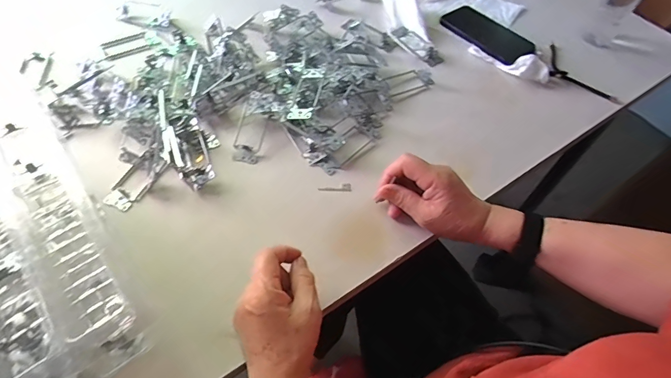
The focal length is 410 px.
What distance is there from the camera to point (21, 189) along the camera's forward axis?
15.14 inches

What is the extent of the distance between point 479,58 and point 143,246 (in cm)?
57.3

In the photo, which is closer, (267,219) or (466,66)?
(267,219)

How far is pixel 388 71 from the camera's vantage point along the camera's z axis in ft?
2.057

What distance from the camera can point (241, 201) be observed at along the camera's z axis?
516mm

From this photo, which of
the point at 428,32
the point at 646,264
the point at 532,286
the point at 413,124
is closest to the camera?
the point at 646,264

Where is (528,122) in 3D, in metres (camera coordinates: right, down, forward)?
(0.309, -0.107, 0.646)

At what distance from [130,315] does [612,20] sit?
81.7 centimetres

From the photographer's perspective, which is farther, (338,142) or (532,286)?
(338,142)

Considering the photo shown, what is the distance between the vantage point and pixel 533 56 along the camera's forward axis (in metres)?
0.618

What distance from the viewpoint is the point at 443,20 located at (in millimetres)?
718

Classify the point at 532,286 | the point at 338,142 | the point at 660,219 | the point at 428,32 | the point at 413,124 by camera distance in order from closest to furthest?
the point at 532,286, the point at 338,142, the point at 413,124, the point at 428,32, the point at 660,219

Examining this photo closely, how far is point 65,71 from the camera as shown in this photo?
612mm

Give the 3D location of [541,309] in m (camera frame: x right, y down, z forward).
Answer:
(0.330, 0.192, 0.649)

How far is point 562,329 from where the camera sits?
0.626 metres

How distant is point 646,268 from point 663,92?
43.2cm

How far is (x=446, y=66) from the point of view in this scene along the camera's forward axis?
0.655 meters

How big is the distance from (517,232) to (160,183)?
431 mm

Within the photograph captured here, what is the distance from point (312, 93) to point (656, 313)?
0.473 m

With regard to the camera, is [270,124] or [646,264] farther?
[270,124]

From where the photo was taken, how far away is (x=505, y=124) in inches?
25.81

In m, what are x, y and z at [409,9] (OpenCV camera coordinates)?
(0.129, -0.311, 0.702)

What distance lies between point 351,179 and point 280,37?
30.0 cm
